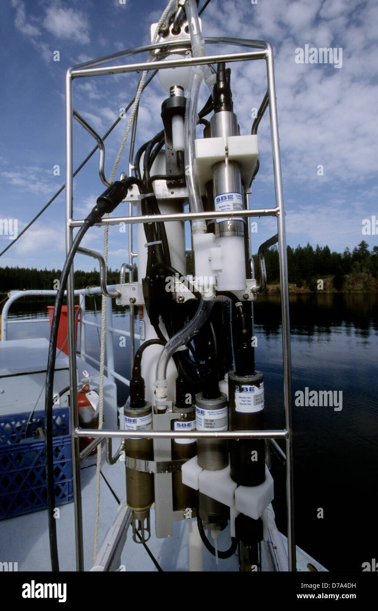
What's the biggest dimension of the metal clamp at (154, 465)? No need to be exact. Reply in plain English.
Lengthwise, the metal clamp at (154, 465) comes in at around 11 cm.

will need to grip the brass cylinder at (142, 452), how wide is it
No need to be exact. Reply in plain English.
In reality, the brass cylinder at (142, 452) is 5 cm wide.

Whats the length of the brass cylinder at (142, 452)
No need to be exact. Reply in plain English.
The estimate for the length of the brass cylinder at (142, 452) is 21 cm.

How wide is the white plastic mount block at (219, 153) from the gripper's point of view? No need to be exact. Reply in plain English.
From the image, the width of the white plastic mount block at (219, 153) is estimated at 11 cm.

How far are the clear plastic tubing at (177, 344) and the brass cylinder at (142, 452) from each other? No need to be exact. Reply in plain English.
The direct distance between the clear plastic tubing at (177, 344) and the brass cylinder at (142, 452) works out to 22 cm.

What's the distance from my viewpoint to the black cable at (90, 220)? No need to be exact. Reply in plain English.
The black cable at (90, 220) lies at roughly 58 cm from the camera.

